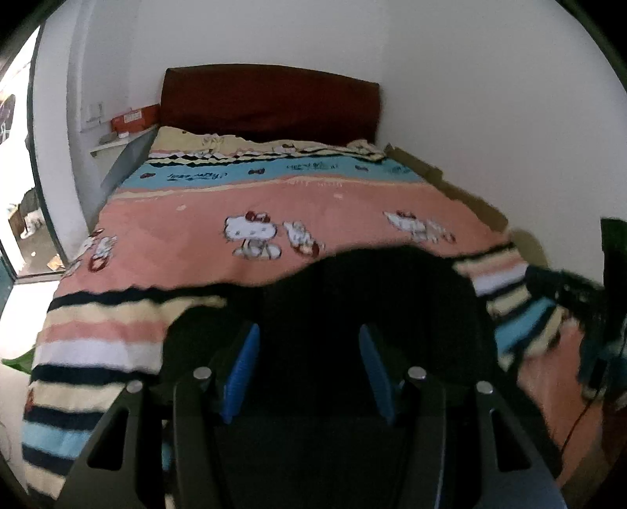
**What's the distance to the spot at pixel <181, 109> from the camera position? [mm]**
1038

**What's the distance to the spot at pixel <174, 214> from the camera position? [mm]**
599

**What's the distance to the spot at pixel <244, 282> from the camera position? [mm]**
446

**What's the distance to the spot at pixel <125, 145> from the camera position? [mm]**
807

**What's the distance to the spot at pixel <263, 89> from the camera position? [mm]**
1139

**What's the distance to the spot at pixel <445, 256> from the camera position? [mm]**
648

